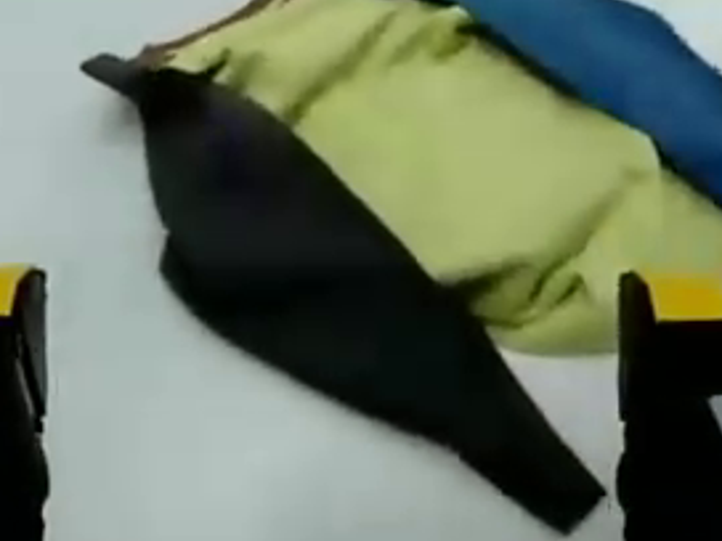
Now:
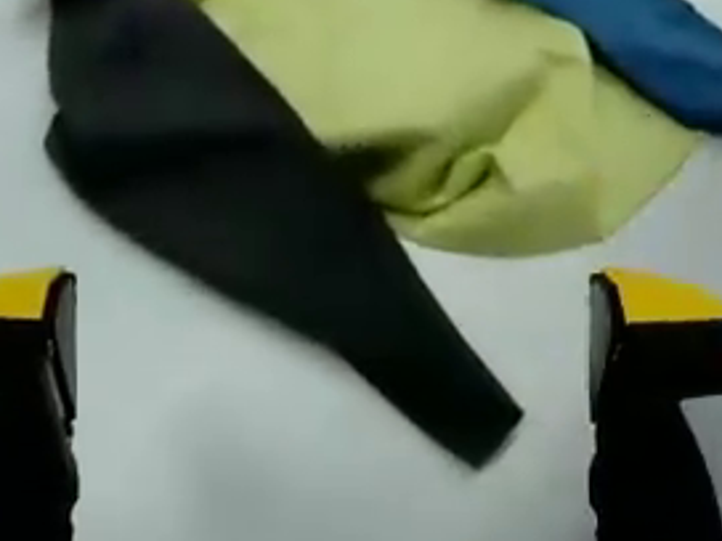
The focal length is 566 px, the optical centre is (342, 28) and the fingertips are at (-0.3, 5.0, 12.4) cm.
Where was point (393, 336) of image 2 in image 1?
[486, 422]
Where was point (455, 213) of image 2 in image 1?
[545, 324]
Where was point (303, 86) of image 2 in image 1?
[405, 214]
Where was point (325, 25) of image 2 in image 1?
[414, 143]
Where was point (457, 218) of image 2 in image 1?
[547, 328]
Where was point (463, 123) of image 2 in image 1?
[553, 245]
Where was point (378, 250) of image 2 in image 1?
[475, 351]
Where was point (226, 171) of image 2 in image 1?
[344, 300]
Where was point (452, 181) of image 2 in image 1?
[543, 296]
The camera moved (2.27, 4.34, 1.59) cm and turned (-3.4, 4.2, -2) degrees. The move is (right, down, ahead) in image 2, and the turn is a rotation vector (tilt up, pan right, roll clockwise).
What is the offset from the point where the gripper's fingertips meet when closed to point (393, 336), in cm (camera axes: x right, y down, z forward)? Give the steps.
Same point in image 1: (486, 422)
Lens distortion: too large to triangulate
Depth by eye ≈ 15.3 cm
Right of the camera ≈ 1.5 cm
Down from the camera ≈ 9.4 cm
Offset = (right, down, depth) - fingertips = (1.5, 9.4, 15.3) - (-0.3, 5.0, 12.4) = (1.8, 4.4, 2.9) cm
Between the fingers? no
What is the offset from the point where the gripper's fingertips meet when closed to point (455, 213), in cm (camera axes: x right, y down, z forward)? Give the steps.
Same point in image 1: (545, 324)
Lens distortion: too large to triangulate
Depth by eye ≈ 19.1 cm
Right of the camera ≈ 4.0 cm
Down from the camera ≈ 6.6 cm
Offset = (right, down, depth) - fingertips = (4.0, 6.6, 19.1) - (-0.3, 5.0, 12.4) = (4.3, 1.6, 6.7) cm
Between the fingers? no
